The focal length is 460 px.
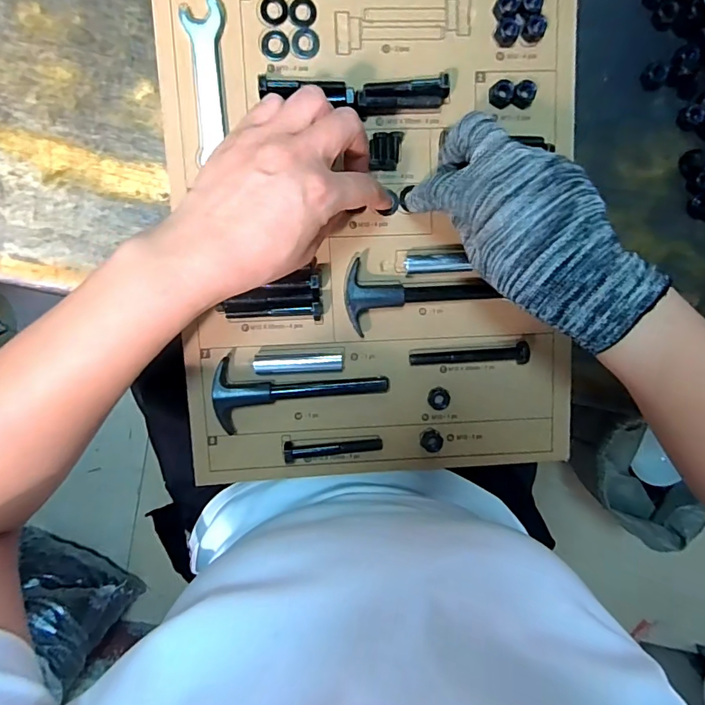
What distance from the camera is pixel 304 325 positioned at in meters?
0.351

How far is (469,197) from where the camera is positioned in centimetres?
26.7

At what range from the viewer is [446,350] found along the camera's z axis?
1.180 ft

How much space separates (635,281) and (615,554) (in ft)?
3.345

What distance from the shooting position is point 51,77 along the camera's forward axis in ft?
1.060

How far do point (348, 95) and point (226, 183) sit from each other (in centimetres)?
12.0

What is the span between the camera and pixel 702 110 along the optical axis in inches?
13.53

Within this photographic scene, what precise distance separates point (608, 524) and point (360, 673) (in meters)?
1.045

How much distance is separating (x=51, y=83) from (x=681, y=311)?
433 mm

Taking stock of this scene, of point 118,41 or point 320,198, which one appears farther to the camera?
point 118,41

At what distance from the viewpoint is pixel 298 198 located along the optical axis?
25.8cm

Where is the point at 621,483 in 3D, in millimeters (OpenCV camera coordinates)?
(525, 255, 895)

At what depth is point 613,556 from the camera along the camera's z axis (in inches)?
40.64

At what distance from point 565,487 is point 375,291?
100.7cm

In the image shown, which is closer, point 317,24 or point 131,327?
point 131,327

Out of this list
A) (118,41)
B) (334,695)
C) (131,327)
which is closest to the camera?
(334,695)

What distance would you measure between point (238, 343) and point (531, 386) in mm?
232

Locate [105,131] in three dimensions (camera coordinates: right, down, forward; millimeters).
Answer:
(-177, -158, 329)

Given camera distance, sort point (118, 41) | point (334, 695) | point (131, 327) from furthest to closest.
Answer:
point (118, 41)
point (131, 327)
point (334, 695)

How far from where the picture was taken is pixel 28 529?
3.606 ft

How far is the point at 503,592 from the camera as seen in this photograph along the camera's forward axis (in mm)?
238

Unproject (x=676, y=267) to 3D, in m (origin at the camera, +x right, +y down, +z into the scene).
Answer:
(0.261, -0.068, 0.370)

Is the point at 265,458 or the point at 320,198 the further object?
the point at 265,458
